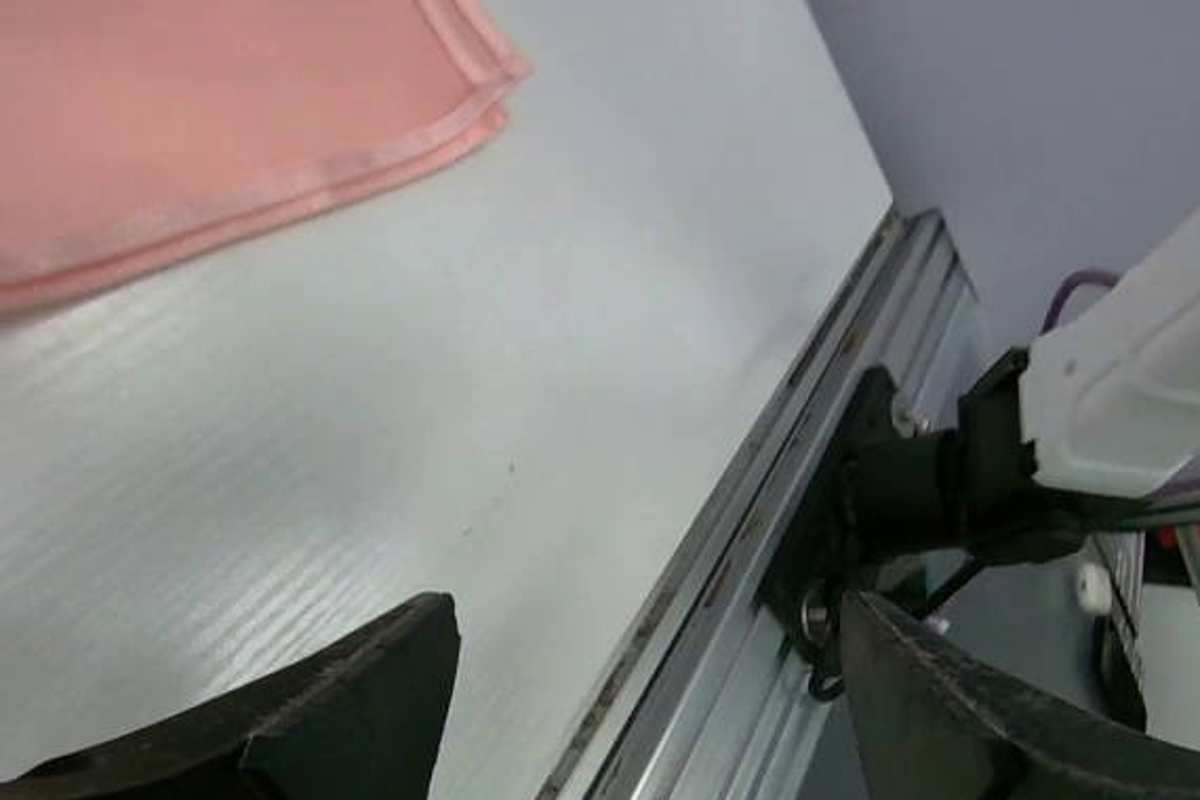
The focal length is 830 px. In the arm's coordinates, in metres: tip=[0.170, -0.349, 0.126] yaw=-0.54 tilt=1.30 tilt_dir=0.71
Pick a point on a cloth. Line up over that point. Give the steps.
Cloth: at (171, 127)
Going straight down, the gripper lands at: (332, 654)
Gap right in the picture ≈ -0.062 m
Gap up in the picture ≈ 0.134 m
Picture right, in the arm's axes = (cos(yaw), sin(yaw)) = (cos(-0.54), sin(-0.54)) = (0.858, -0.514)
Picture up, in the arm's axes = (-sin(yaw), cos(yaw)) = (0.514, 0.858)
Move = gap right × picture right + gap up × picture up = -0.062 × (0.858, -0.514) + 0.134 × (0.514, 0.858) = (0.016, 0.147) m
Target = tip + move = (0.170, -0.349) + (0.016, 0.147) = (0.186, -0.202) m
Distance to move = √(0.016² + 0.147²) = 0.148 m
Lined up before the move (within 0.02 m)? 0.148 ≥ 0.02, so no
